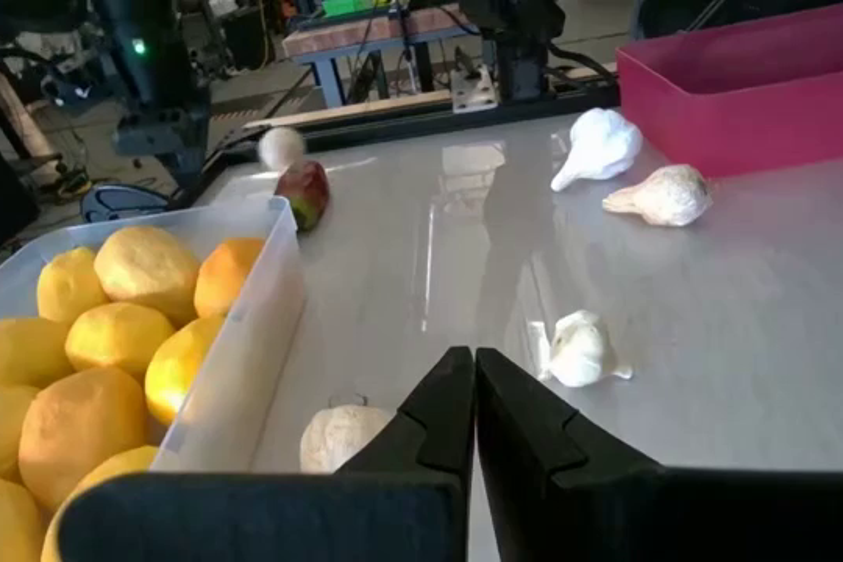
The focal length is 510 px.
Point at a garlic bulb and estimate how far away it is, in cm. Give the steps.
Location: (342, 437)
Endpoints: (300, 464), (367, 405)
Span in the image = √((367 − 300)² + (464 − 405)²) = 89 px
Real span ≈ 3.5 cm
Depth = focal length × real span ÷ span in the image = 510 × 3.5 ÷ 89 = 20.1 cm
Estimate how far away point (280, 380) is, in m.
0.28
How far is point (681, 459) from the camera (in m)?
0.21
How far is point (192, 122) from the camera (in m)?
0.40
